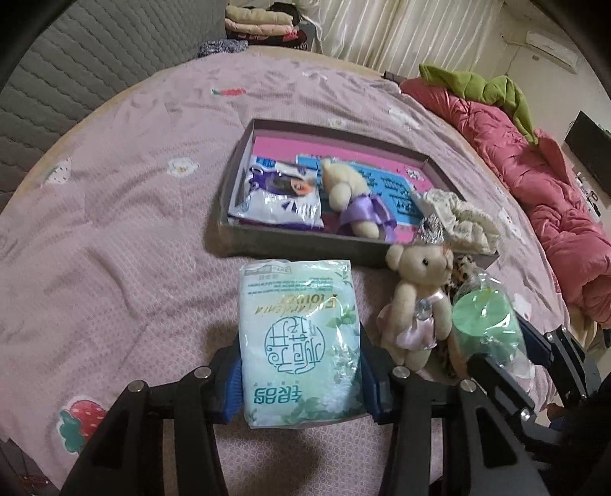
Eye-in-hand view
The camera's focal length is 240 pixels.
### the depth at point (286, 304)?
1) 7.6 inches
2) 3.9 inches
3) 1.1 inches
4) 2.0 inches
2) 3.9 inches

### In this picture, how far from the camera is point (262, 309)?
1) 1.2 inches
2) 2.2 inches
3) 6.8 inches
4) 3.8 inches
4) 3.8 inches

### Please compute the straight-line distance between point (238, 229) and point (271, 99).
1) 10.6 inches
2) 7.4 inches
3) 15.2 inches
3) 15.2 inches

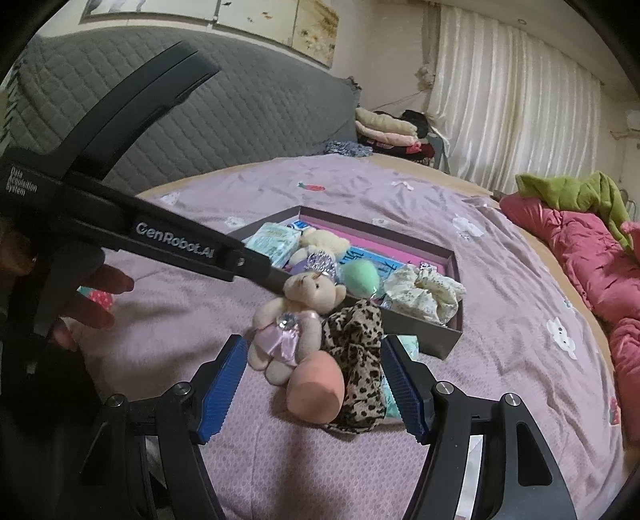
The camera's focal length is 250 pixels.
### the depth at point (273, 353)?
1) 7.9 inches
2) 5.0 inches
1) 7.9 inches

### In this picture, how far from the camera is point (212, 438)?
1) 15.6 inches
2) 5.3 inches
3) 9.1 inches
4) 26.7 inches
2) 5.3 inches

### Please compute the straight-line distance between point (411, 411) and point (212, 438).
1) 5.5 inches
2) 0.9 inches
3) 1.6 inches
4) 3.0 inches
1) 5.5 inches

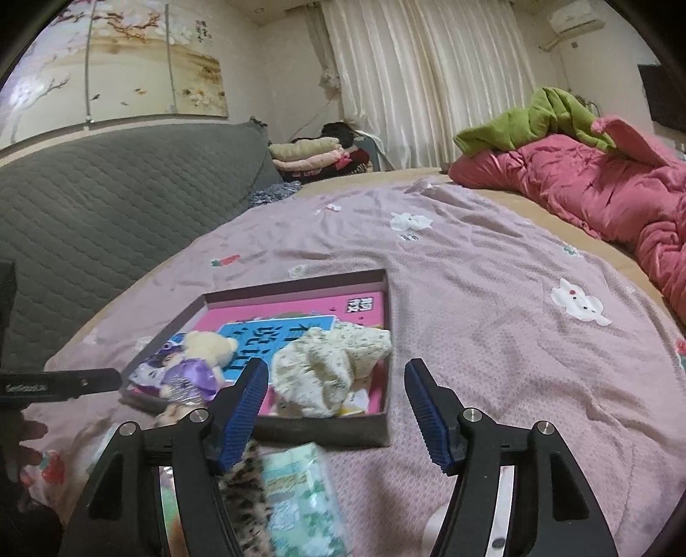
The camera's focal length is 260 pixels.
### the depth at point (127, 357)?
1) 7.9 inches
2) 12.2 inches
2) 12.2 inches

### In this picture, how far from the camera is point (194, 291)?
1) 10.8 inches
2) 32.2 inches
3) 55.6 inches
4) 18.6 inches
4) 18.6 inches

### Please compute the straight-line distance between point (194, 291) and point (344, 453).
1) 17.5 inches
2) 11.7 inches
1) 17.5 inches

